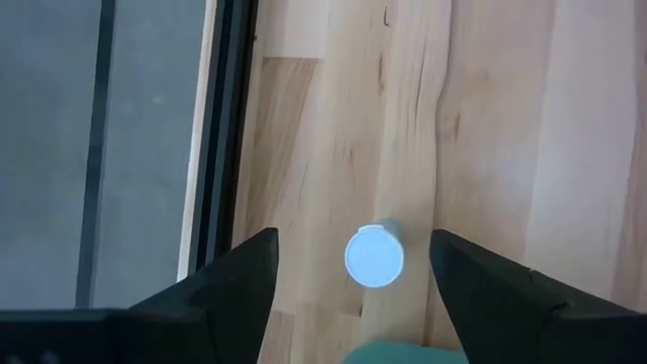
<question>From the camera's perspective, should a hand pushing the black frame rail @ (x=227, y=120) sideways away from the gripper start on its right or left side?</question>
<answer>right</answer>
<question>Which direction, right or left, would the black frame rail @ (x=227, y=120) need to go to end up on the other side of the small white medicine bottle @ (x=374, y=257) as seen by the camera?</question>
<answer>right</answer>
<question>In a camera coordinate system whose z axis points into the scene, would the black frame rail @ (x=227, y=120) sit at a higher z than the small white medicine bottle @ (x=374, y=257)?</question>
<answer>yes</answer>
